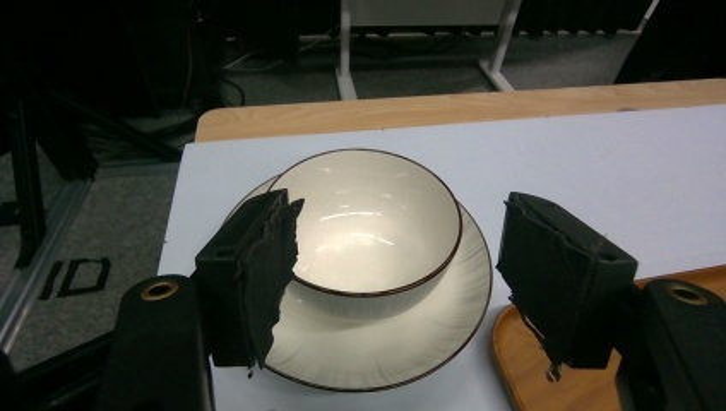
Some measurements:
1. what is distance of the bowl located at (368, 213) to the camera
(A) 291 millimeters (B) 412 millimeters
(A)
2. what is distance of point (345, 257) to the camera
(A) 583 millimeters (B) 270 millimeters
(B)
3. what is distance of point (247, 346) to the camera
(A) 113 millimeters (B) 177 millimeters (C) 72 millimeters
(C)
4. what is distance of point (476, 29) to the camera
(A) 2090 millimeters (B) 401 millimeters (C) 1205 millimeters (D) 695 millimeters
(A)
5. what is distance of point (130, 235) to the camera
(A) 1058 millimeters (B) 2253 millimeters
(A)
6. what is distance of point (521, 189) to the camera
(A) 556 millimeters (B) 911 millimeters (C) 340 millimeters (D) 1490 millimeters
(C)
